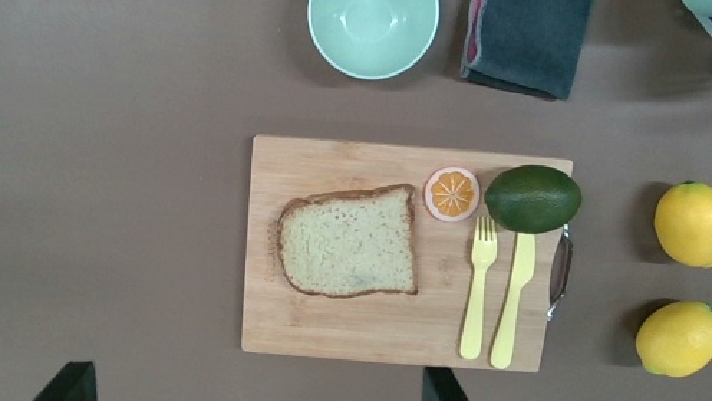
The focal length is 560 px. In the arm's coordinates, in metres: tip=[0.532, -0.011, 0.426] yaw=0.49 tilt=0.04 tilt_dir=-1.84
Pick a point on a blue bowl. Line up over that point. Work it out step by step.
Blue bowl: pixel (372, 10)
Going straight down, the gripper lands at: (298, 176)
Offset right in the image: about 0.074 m
Offset up in the image: about 0.162 m
Image right, in the arm's axes = (cos(yaw), sin(yaw)) = (cos(0.49), sin(0.49)) = (0.882, 0.471)
Image up, in the arm's axes = (-sin(yaw), cos(yaw)) = (-0.471, 0.882)
Move = offset right * image right + offset up * image up = 0.074 * (0.882, 0.471) + 0.162 * (-0.471, 0.882) = (-0.011, 0.178) m
Goal = tip + move = (0.532, -0.011) + (-0.011, 0.178) = (0.521, 0.167) m
Length of the move = sqrt((-0.011)^2 + 0.178^2) = 0.178 m
Lined up before moving (within 0.02 m)? 0.178 >= 0.02, so no
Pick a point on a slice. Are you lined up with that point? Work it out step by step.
Slice: pixel (346, 246)
Going straight down, the gripper lands at: (298, 176)
Offset right in the image: about 0.047 m
Offset up in the image: about -0.071 m
Image right, in the arm's axes = (cos(yaw), sin(yaw)) = (cos(0.49), sin(0.49)) = (0.882, 0.471)
Image up, in the arm's axes = (-sin(yaw), cos(yaw)) = (-0.471, 0.882)
Move = offset right * image right + offset up * image up = 0.047 * (0.882, 0.471) + (-0.071) * (-0.471, 0.882) = (0.075, -0.040) m
Goal = tip + move = (0.532, -0.011) + (0.075, -0.040) = (0.607, -0.051) m
Length of the move = sqrt(0.075^2 + (-0.040)^2) = 0.085 m
Lined up (within 0.02 m)? 0.085 >= 0.02, so no
